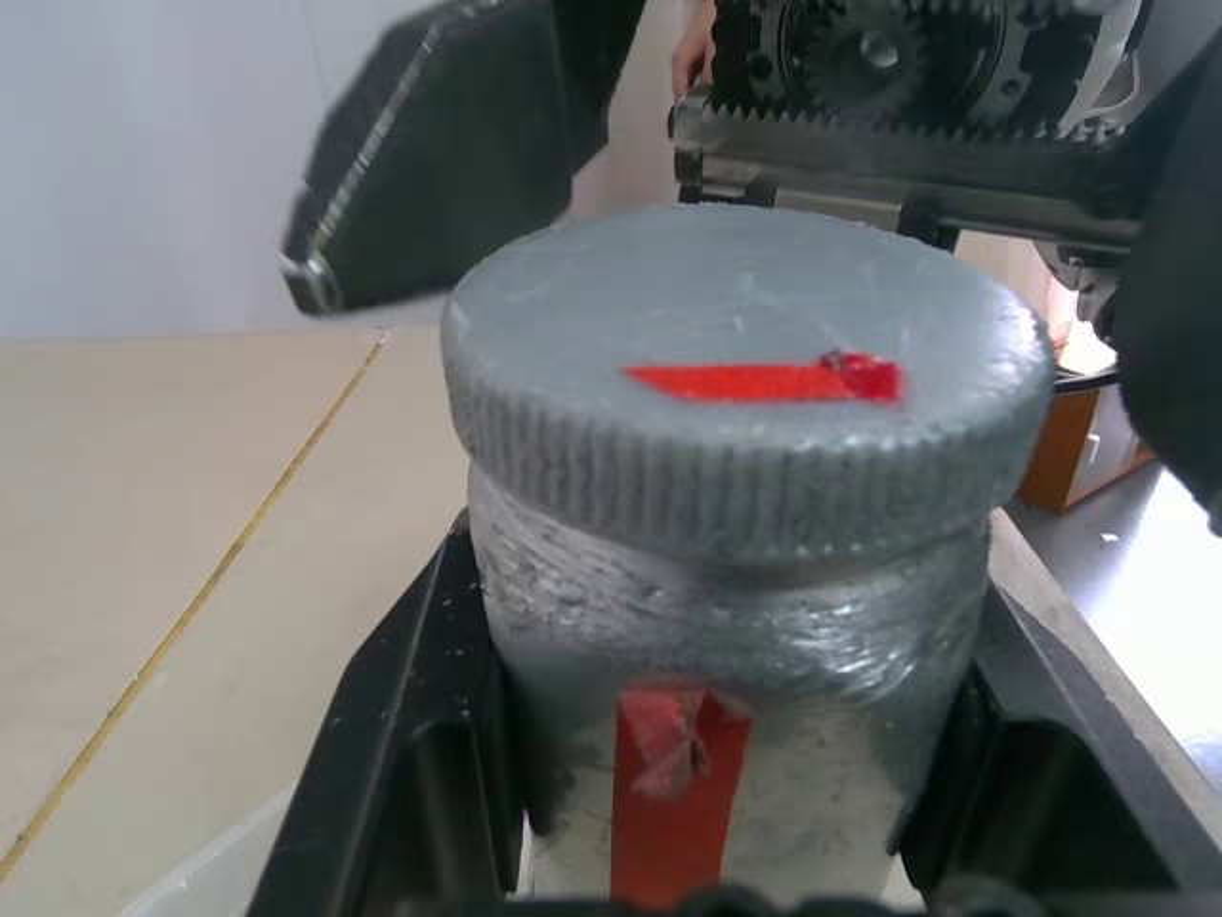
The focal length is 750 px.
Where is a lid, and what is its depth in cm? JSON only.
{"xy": [711, 285], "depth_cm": 6.2}
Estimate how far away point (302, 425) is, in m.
0.475
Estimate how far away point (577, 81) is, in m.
0.097
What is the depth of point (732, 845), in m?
0.063
